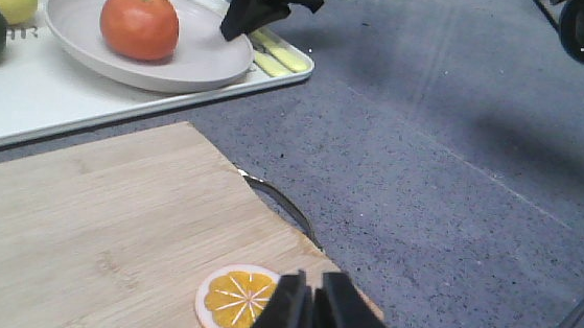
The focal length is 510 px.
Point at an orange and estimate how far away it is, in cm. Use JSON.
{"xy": [139, 18], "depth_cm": 47.9}
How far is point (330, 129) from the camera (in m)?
0.500
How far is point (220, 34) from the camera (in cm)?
59.0
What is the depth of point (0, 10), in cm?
50.6
